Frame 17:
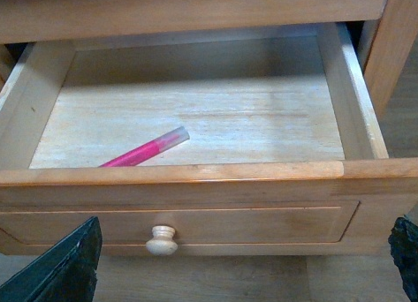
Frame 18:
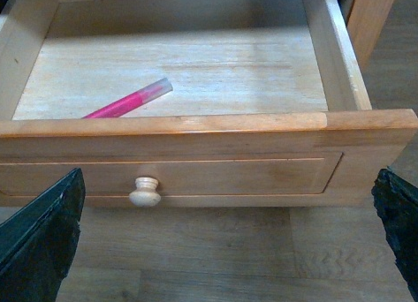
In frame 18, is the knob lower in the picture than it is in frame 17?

No.

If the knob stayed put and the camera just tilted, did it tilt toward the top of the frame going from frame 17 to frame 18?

No.

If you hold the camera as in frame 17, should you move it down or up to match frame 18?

Down.

